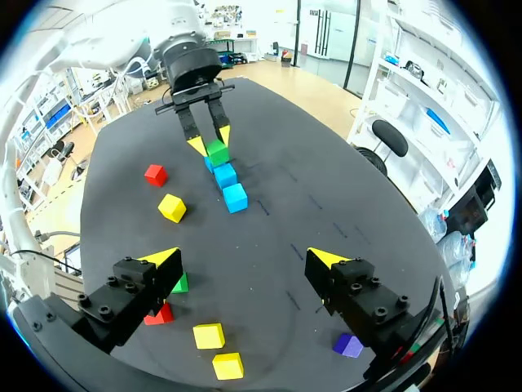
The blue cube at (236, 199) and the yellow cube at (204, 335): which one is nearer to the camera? the yellow cube
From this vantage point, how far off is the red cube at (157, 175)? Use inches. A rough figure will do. 11 inches
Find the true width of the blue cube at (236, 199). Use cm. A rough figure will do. 3 centimetres
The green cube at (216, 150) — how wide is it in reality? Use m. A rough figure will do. 0.03 metres
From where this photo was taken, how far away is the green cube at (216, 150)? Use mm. 260 millimetres
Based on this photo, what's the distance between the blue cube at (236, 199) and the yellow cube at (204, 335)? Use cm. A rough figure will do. 19 centimetres
